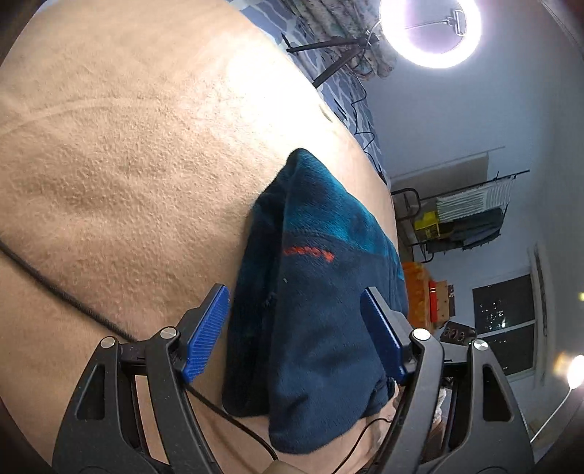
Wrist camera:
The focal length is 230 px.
Give me the range from the camera to the point at column 428, row 72.
a: 111.6 cm
b: 65.1 cm
-> a
Give me the range from the camera to the point at column 281, row 56.
a: 33.3 cm
b: 59.2 cm
-> a
Give me the range from the camera to the point at column 306, row 119.
a: 60.2 cm
b: 19.8 cm
c: 34.5 cm
d: 11.3 cm
-> c
Give me the range from the camera to the point at column 235, row 303.
a: 6.1 cm
b: 15.9 cm
c: 9.9 cm
-> b
Give me the range from the camera to the point at column 468, row 349.
a: 6.0 cm
b: 2.6 cm
c: 9.2 cm
d: 4.0 cm
-> a
Give me the range from the camera to the point at column 209, row 382.
a: 12.3 cm
b: 22.1 cm
c: 6.9 cm
-> a
